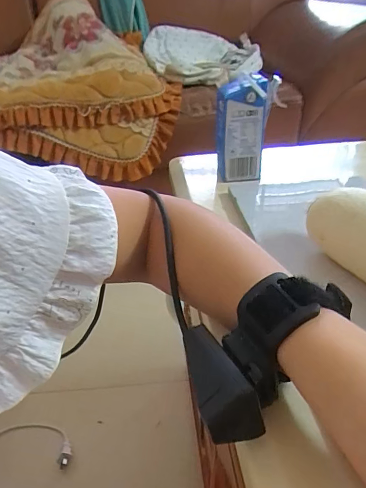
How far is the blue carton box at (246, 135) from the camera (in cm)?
44.6
